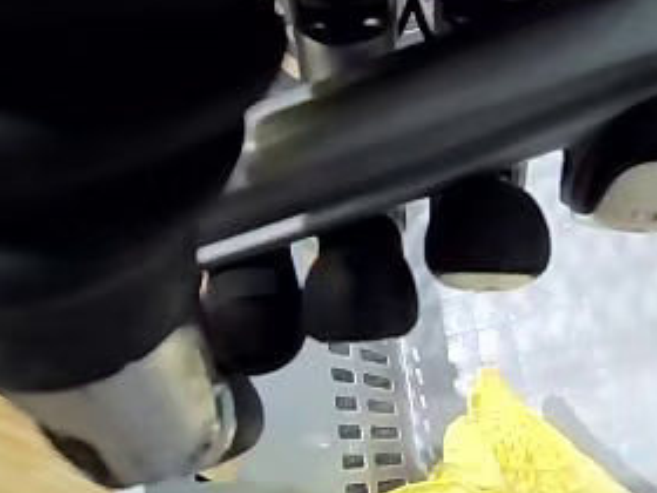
Q1. What distance is point x=524, y=210 from the camera at?
A. 11.7 cm
B. 18.0 cm
A1. A. 11.7 cm

Q2. What distance is point x=34, y=350 from the camera at?
A. 1.1 cm
B. 2.0 cm
C. 7.4 cm
D. 3.9 cm
A2. C. 7.4 cm

Q3. What distance is point x=275, y=127 from the camera at?
A. 4.3 cm
B. 2.1 cm
C. 8.7 cm
A3. C. 8.7 cm

Q4. What distance is point x=320, y=433 from the camera at?
A. 143.9 cm
B. 29.9 cm
C. 50.5 cm
D. 85.2 cm
A4. B. 29.9 cm

Q5. What distance is point x=219, y=188 from the camera at?
A. 7.2 cm
B. 12.5 cm
C. 37.2 cm
D. 21.5 cm
A5. A. 7.2 cm

Q6. What distance is point x=50, y=416 from the camera at?
A. 4.1 cm
B. 8.6 cm
A6. B. 8.6 cm

